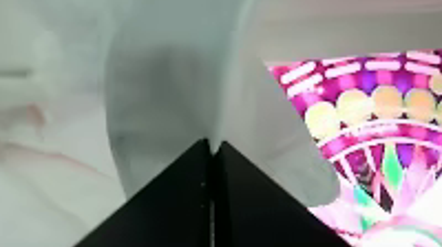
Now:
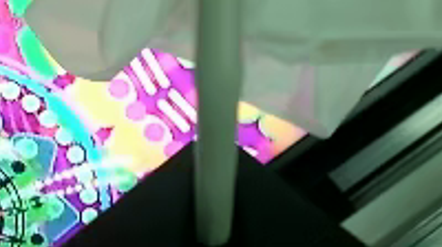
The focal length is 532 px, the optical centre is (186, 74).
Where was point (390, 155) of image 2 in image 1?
out of view
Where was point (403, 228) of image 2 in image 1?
out of view
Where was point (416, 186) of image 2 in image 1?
out of view
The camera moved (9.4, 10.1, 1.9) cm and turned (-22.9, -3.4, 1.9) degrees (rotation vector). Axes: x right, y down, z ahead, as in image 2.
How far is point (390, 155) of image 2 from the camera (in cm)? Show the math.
Same point in image 1: out of view, so can't triangulate
Depth by eye ≈ 49.1 cm
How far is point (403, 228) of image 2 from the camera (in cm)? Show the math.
Same point in image 1: out of view, so can't triangulate
Depth by eye ≈ 50.1 cm
